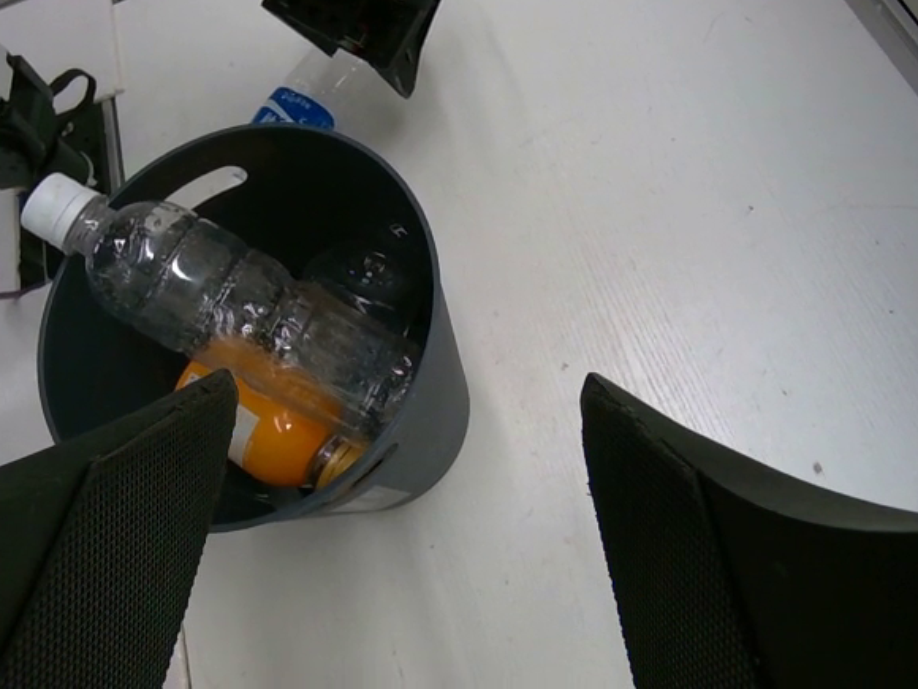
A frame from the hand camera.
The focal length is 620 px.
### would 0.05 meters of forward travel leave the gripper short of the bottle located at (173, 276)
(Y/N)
Y

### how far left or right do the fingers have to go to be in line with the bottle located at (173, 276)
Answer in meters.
Roughly 0.111 meters left.

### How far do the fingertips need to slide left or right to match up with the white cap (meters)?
Maybe 0.164 meters left.

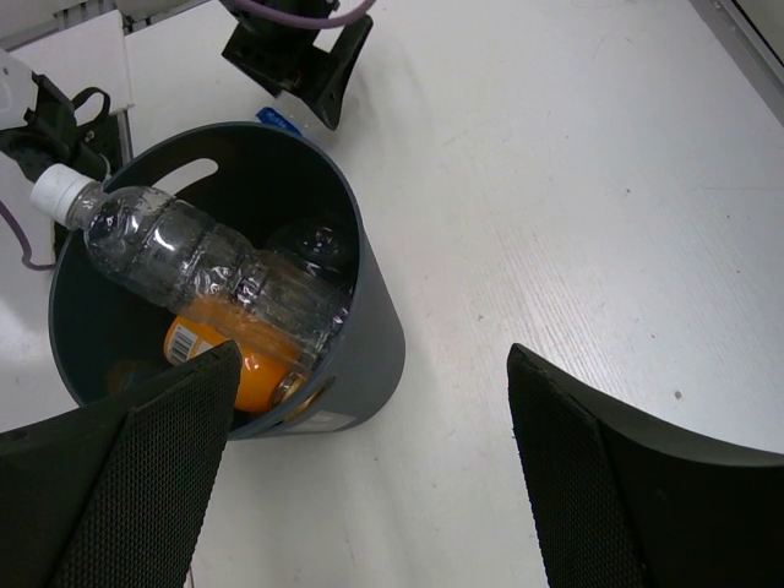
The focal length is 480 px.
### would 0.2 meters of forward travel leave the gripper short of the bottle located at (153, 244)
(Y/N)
N

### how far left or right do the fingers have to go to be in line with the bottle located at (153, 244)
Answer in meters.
Roughly 0.128 meters left.

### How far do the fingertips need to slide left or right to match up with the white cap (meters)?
Maybe 0.182 meters left.

